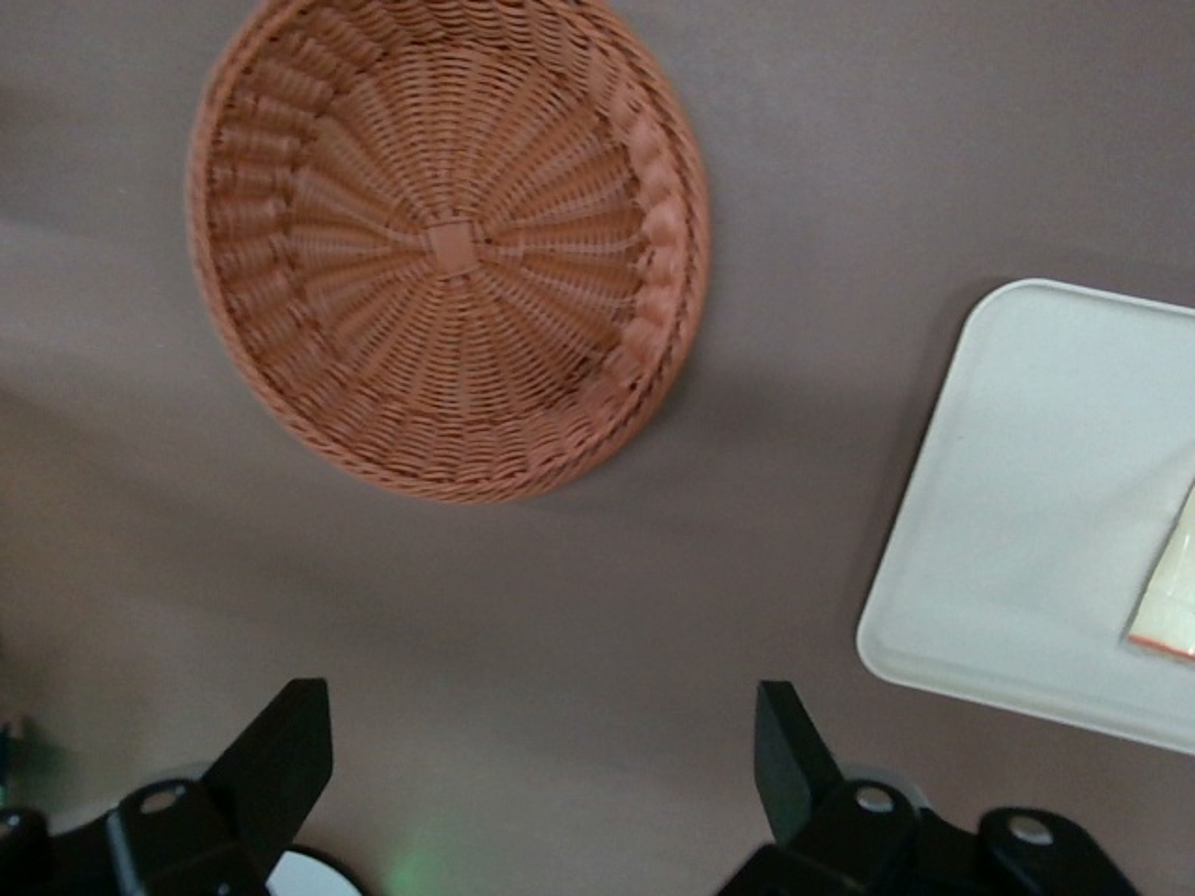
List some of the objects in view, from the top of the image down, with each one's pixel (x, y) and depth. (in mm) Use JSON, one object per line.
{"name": "round wicker basket", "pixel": [458, 249], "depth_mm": 433}
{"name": "white rectangular tray", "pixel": [1054, 473], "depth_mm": 428}

